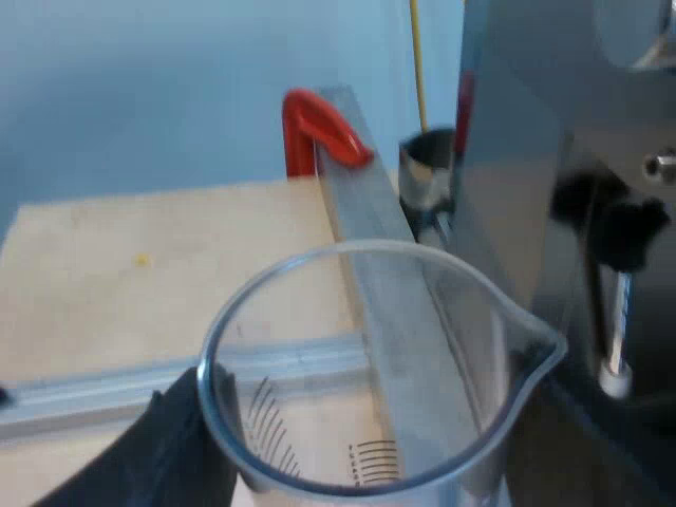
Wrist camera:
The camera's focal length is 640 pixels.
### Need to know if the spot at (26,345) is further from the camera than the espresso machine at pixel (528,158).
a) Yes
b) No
a

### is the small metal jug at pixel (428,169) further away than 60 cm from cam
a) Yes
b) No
b

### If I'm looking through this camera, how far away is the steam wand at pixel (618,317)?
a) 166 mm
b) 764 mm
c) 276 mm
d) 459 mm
c

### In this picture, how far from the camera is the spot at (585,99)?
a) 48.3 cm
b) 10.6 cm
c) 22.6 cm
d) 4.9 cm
c

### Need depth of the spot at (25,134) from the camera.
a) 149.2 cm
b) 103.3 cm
b

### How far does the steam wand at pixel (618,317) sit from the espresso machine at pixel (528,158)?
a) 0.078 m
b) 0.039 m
a

